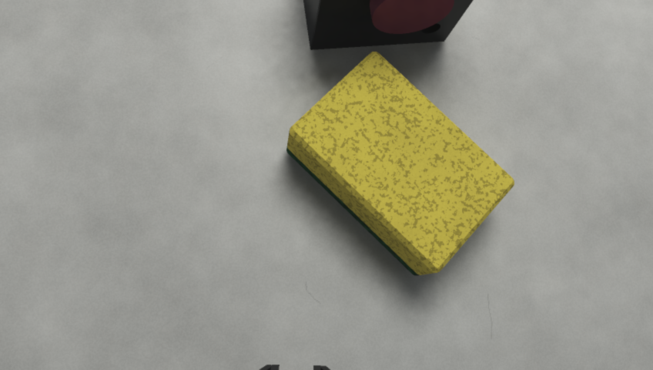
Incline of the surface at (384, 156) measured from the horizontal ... 0°
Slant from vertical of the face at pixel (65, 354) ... 90°
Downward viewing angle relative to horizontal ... 75°
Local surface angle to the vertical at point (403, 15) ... 0°
